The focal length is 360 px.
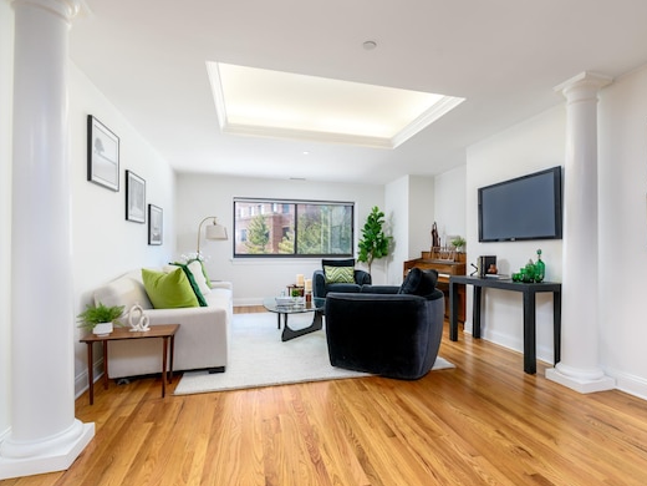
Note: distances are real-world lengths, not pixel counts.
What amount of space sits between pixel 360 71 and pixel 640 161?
2.21 metres

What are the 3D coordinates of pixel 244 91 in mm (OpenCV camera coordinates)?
(-803, -1571, 3869)

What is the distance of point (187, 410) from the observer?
246 centimetres

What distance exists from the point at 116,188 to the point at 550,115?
416cm

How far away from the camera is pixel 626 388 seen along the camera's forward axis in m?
2.56

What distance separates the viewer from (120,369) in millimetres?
2901

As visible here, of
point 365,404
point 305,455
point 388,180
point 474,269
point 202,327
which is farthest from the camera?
point 388,180

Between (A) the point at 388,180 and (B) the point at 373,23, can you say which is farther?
(A) the point at 388,180

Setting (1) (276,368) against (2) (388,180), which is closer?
(1) (276,368)

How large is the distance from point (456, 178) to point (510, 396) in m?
3.92

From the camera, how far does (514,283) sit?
3.17 metres

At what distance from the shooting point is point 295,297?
15.1 ft

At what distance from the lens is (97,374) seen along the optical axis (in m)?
3.06

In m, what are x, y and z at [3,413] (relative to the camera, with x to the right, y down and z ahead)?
(-1.62, 0.87, 1.96)

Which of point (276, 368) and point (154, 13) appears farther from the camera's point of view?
point (276, 368)

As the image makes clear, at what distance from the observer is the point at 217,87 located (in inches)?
132

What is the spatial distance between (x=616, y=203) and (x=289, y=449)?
9.71ft

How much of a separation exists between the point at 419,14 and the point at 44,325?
102 inches

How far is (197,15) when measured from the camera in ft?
7.18

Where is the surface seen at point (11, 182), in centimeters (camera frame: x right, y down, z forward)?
(-152, -29, 191)

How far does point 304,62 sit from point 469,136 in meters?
2.35

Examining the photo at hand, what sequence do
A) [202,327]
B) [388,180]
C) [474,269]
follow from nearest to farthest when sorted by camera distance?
[202,327] → [474,269] → [388,180]

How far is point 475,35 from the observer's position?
2226 mm
